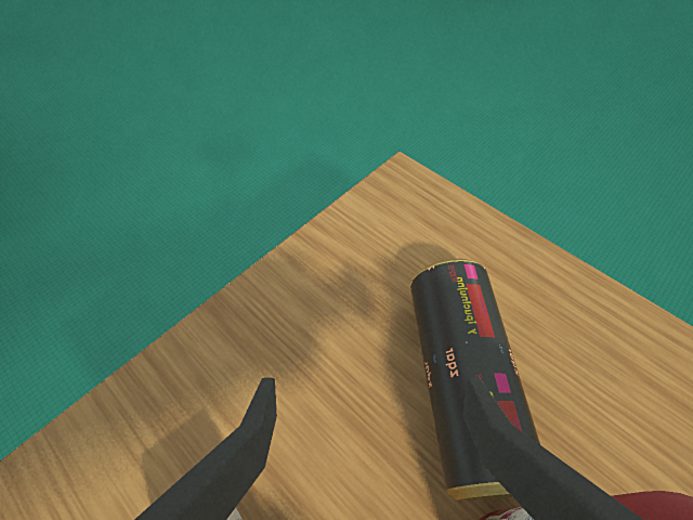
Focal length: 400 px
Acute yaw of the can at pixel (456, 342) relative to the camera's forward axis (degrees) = 4
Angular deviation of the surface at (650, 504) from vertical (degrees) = 24
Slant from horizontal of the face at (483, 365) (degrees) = 2
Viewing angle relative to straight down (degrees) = 34
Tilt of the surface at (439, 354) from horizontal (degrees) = 53
